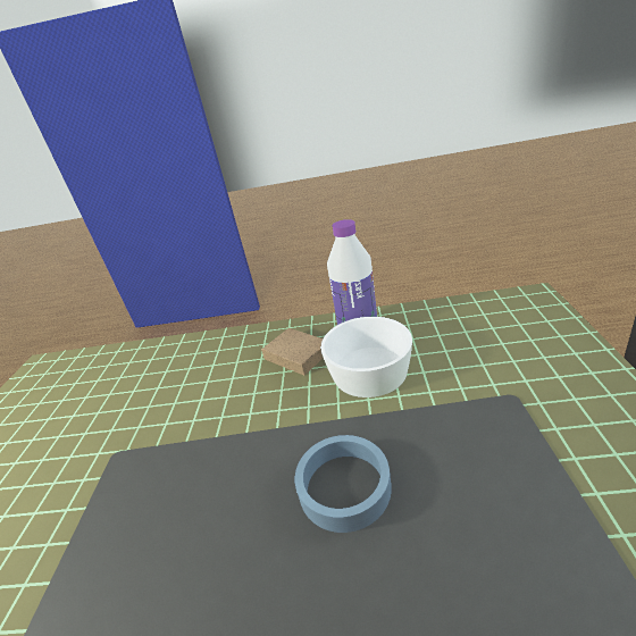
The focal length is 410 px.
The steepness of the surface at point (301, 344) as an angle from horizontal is 0°.
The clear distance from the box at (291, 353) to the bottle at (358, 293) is 2.8 cm.
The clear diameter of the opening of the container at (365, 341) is 10.8 cm.
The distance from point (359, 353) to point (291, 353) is 9.7 cm.
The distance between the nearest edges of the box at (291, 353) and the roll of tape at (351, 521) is 14.3 cm.
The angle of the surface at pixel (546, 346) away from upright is 90°.
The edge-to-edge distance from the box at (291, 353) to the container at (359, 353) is 2.1 cm.
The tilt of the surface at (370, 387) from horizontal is 79°.
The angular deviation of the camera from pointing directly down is 58°.
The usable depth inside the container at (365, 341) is 4.5 cm.
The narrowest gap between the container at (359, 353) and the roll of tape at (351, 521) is 7.8 cm.
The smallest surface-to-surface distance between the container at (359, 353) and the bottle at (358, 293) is 0.5 cm.
